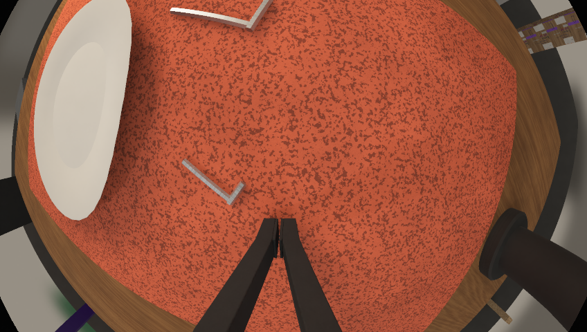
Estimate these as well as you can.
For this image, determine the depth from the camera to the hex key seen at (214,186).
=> 12.1 cm
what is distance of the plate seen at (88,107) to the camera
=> 11.2 cm
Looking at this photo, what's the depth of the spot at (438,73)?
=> 11.4 cm
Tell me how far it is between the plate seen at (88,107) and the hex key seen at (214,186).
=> 15.8 cm
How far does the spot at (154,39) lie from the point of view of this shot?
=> 11.0 cm
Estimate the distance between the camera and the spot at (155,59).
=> 11.3 cm
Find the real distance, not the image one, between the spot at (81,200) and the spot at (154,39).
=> 16.3 cm
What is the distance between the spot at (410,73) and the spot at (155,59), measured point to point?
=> 19.0 cm
